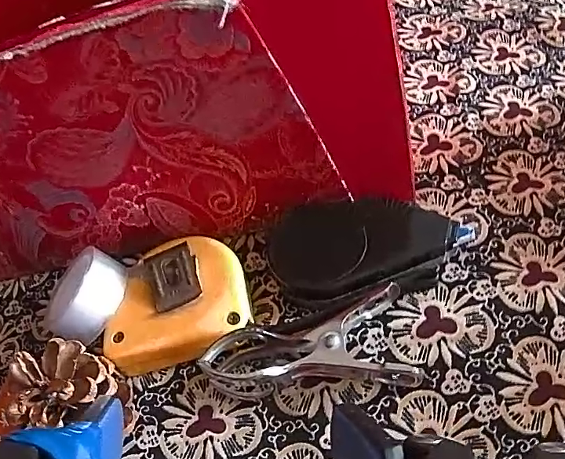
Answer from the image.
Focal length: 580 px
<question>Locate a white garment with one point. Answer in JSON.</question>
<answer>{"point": null}</answer>
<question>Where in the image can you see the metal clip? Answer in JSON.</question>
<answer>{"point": [306, 357]}</answer>
